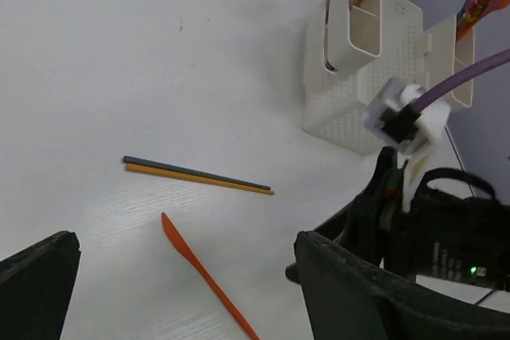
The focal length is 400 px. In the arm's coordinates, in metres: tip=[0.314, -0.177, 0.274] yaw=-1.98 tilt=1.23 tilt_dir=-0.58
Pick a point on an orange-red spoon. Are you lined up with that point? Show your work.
Orange-red spoon: pixel (171, 230)
Where the gripper would land if lowered straight down: (79, 288)
Offset right in the image ≈ 0.092 m
Offset up in the image ≈ 0.063 m
Image right, in the arm's axes = (cos(yaw), sin(yaw)) = (cos(-1.98), sin(-1.98)) = (-0.398, -0.917)
Image up, in the arm's axes = (-sin(yaw), cos(yaw)) = (0.917, -0.398)
Move = offset right * image right + offset up * image up = 0.092 * (-0.398, -0.917) + 0.063 * (0.917, -0.398) = (0.021, -0.109) m
Target = tip + move = (0.314, -0.177) + (0.021, -0.109) = (0.335, -0.286) m
Distance to move = sqrt(0.021^2 + (-0.109)^2) = 0.111 m
Lined up (within 0.02 m)? 0.111 >= 0.02, so no
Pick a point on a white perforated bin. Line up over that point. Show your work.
White perforated bin: pixel (338, 97)
Where the gripper would land if lowered straight down: (79, 288)
Offset right in the image ≈ 0.279 m
Offset up in the image ≈ 0.229 m
Image right, in the arm's axes = (cos(yaw), sin(yaw)) = (cos(-1.98), sin(-1.98)) = (-0.398, -0.917)
Image up, in the arm's axes = (-sin(yaw), cos(yaw)) = (0.917, -0.398)
Move = offset right * image right + offset up * image up = 0.279 * (-0.398, -0.917) + 0.229 * (0.917, -0.398) = (0.099, -0.347) m
Target = tip + move = (0.314, -0.177) + (0.099, -0.347) = (0.413, -0.524) m
Distance to move = sqrt(0.099^2 + (-0.347)^2) = 0.361 m
Lined up before the move (within 0.02 m)? 0.361 >= 0.02, so no
